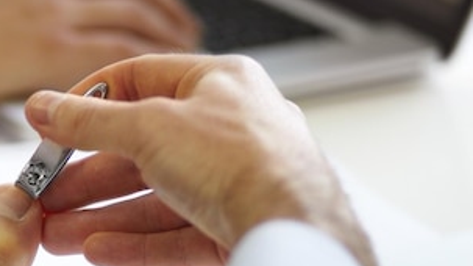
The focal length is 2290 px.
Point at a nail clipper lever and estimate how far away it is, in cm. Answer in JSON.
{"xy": [50, 158], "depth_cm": 106.0}
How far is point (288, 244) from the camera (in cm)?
91.3
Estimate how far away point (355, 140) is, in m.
1.282
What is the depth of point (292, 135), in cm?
98.4
